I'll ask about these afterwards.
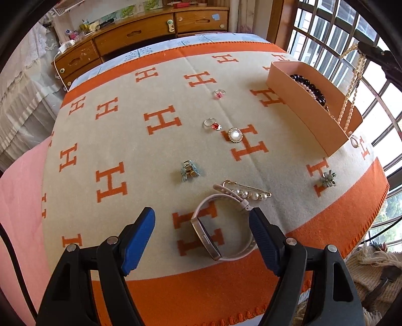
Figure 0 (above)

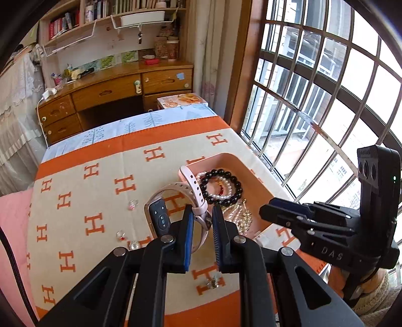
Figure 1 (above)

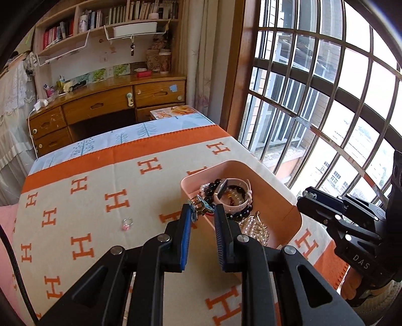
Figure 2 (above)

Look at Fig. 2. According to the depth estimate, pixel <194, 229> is 0.225 meters from the camera.
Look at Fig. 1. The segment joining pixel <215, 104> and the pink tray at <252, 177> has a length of 0.913 meters.
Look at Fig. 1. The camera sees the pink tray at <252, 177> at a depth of 0.289 meters.
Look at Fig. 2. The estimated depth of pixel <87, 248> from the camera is 0.173 meters.
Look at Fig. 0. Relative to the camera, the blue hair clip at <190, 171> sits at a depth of 0.160 meters.
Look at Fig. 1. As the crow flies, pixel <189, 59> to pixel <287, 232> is 1.120 meters.
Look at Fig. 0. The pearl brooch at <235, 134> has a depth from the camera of 0.181 meters.
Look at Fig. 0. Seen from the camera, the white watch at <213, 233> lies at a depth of 0.141 meters.
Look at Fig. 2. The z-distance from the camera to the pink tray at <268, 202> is 0.251 meters.
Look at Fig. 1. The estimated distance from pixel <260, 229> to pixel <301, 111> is 0.544 meters.
